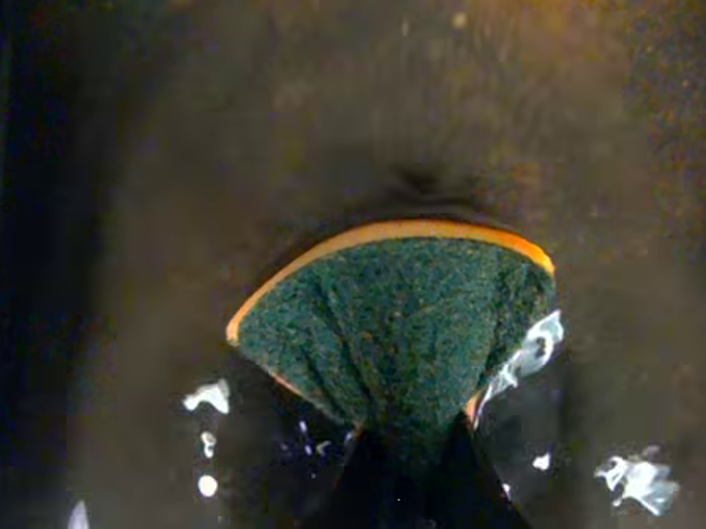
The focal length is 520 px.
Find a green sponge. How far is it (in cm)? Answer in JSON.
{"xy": [386, 330], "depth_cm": 9.1}
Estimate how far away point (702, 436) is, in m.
0.108
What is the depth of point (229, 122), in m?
0.104
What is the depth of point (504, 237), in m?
0.100
